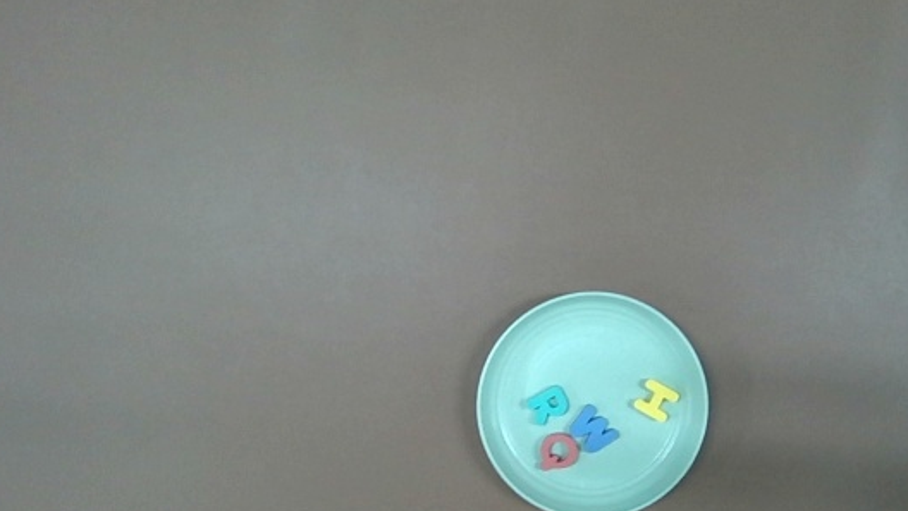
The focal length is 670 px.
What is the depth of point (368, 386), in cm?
60.2
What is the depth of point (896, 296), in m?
0.595
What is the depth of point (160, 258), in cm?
59.3
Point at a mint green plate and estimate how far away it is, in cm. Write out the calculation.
Location: (594, 344)
Opposite edges: (477, 406), (709, 406)
Size in pixels = 709 − 477 = 232 px
Physical size ≈ 20.1 cm
Distance = focal length × physical size ÷ size in pixels = 670 × 20.1 ÷ 232 = 58.0 cm
